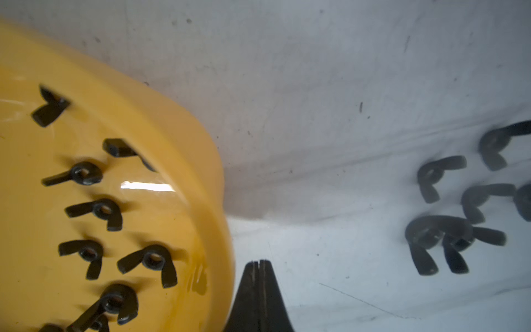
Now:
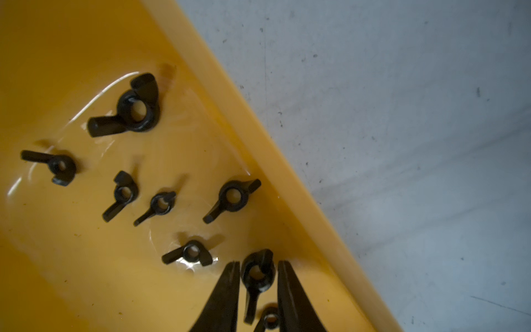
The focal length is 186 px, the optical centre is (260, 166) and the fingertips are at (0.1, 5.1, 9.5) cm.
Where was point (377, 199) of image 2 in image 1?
[248, 193]
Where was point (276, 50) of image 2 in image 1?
[140, 2]
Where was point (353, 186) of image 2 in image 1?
[224, 176]
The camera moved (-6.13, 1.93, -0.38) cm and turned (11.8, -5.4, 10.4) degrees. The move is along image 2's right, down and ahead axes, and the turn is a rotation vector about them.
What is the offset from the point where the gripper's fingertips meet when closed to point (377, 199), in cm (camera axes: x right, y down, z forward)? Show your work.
Match in image 1: (248, 193)
Lens distortion: small
Without the rotation = (248, 193) rotated by (-11.8, 5.4, -10.4) degrees = (274, 234)
Shift in x = 274 - 377 = -103 px
Pixels from centre = 274 - 260 = 14 px
Depth = (focal length * move right - pixels from centre * move ahead) / shift = (186 * (-6.13) - 14 * (-0.38)) / (-103) = (-1140.18 - (-5.32)) / (-103) = -1134.86 / (-103) = 11.0 cm
Right of the camera ~ 6.9 cm
Down from the camera ~ 1.8 cm
From the fingertips = (right, down, depth) - fingertips = (6.9, 1.8, 11.0) - (0.1, 5.1, 9.5) = (6.8, -3.3, 1.5) cm
Between the fingers? no
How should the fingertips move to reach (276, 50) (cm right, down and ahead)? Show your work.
Match in image 1: (140, 2)
Lens distortion: small
Without the rotation = (140, 2) rotated by (-11.8, 5.4, -10.4) degrees = (157, 84)
Shift in x = 157 - 276 = -119 px
Pixels from centre = 157 - 260 = -103 px
Depth = (focal length * move right - pixels from centre * move ahead) / shift = (186 * (-6.13) - (-103) * (-0.38)) / (-119) = (-1140.18 - 39.14) / (-119) = -1179.32 / (-119) = 9.9 cm
Right of the camera ~ 0.8 cm
Down from the camera ~ -5.8 cm
From the fingertips = (right, down, depth) - fingertips = (0.8, -5.8, 9.9) - (0.1, 5.1, 9.5) = (0.7, -10.9, 0.4) cm
Between the fingers? no
